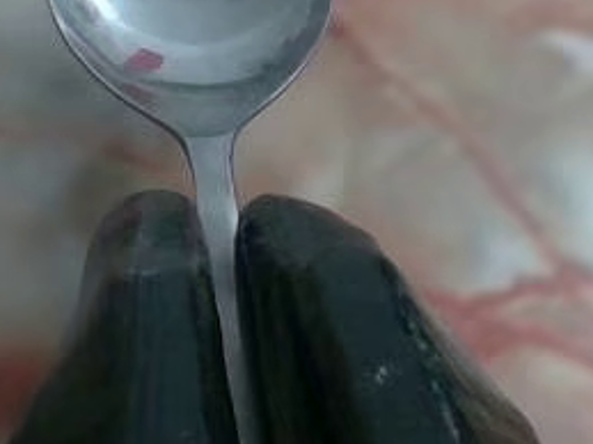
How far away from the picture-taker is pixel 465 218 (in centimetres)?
13.4

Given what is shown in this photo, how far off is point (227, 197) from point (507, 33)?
67mm

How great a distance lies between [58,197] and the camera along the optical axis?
5.01 inches

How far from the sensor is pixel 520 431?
71 millimetres

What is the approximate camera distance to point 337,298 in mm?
76

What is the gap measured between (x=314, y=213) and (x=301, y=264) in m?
0.022

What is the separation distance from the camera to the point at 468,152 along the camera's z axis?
14.2 cm

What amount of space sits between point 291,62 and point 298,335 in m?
0.062

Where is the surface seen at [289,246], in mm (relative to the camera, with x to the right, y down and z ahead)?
(-1, 2, 91)

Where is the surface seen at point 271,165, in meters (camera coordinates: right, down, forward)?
(-0.004, -0.008, 0.135)

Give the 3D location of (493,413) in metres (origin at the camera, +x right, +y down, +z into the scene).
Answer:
(0.014, 0.013, 0.070)

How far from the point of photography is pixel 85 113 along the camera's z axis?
0.137 meters

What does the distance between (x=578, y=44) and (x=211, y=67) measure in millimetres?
66

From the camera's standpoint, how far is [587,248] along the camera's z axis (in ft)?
0.440

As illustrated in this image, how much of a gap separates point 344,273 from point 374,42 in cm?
8.2

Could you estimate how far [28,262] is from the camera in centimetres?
12.0

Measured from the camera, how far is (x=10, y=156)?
131mm

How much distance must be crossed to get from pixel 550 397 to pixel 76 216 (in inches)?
2.52
